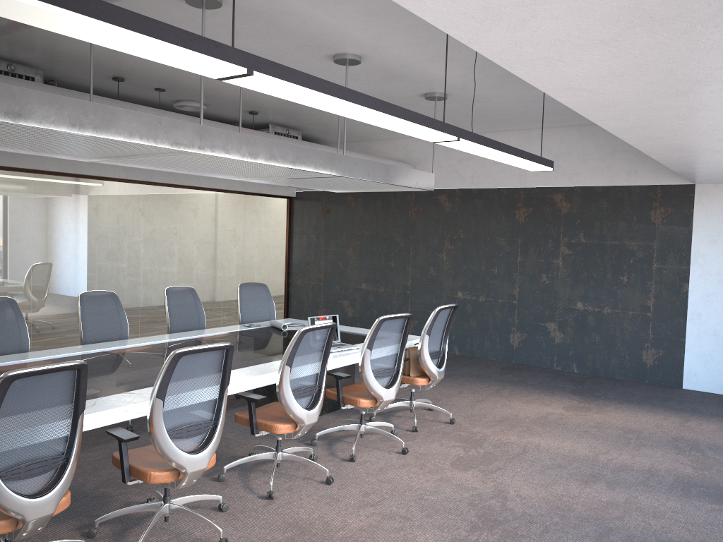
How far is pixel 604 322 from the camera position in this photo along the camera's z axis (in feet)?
27.4

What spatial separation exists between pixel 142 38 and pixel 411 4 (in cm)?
98

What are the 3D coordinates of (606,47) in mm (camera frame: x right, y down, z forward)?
(964, -880, 2467)

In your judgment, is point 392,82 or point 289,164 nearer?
point 289,164

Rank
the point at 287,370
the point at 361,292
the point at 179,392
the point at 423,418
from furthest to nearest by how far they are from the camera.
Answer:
the point at 361,292 → the point at 423,418 → the point at 287,370 → the point at 179,392

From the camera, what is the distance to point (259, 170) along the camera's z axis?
217 inches

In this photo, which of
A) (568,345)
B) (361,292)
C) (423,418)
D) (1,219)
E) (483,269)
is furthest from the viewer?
(361,292)

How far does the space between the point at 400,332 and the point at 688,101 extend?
8.94 ft

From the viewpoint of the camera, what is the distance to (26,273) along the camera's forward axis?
25.2 feet

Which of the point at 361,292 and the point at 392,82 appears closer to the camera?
the point at 392,82

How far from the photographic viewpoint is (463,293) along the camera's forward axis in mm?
9532

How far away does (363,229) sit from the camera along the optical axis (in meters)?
10.6

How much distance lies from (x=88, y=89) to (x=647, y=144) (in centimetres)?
597

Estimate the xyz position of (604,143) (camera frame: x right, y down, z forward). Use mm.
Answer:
(3219, -1686, 8285)

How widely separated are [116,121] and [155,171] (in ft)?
17.9

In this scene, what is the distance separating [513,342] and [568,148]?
2834mm

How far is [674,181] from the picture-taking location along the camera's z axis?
7.81 m

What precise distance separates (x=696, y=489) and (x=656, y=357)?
369 cm

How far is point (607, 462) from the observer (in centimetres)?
508

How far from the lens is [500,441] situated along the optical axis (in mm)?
5520

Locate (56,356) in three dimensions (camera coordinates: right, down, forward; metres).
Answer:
(-2.38, 0.67, 4.88)

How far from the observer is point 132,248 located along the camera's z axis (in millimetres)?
8865

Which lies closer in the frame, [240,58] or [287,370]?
[240,58]
